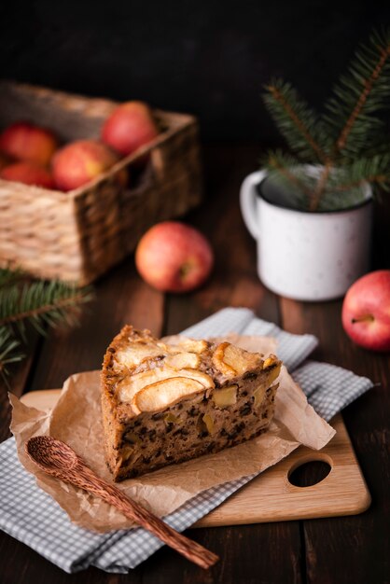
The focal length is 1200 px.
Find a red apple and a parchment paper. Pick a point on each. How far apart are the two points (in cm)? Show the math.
Red apple: pixel (174, 257), depth ≈ 104.5 cm
Parchment paper: pixel (169, 479), depth ≈ 81.3 cm
Gap across the image ≈ 15.6 cm
Depth gap = 104.5 - 81.3 = 23.2 cm
Straight-line distance = √(gap across the image² + depth gap²) = √(15.6² + 23.2²) = 28.0 cm
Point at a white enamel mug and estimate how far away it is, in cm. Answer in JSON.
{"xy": [307, 243], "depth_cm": 99.7}
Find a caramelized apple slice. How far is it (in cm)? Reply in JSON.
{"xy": [155, 377], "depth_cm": 81.6}
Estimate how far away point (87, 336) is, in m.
0.999
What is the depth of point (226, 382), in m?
0.814
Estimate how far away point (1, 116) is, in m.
1.250
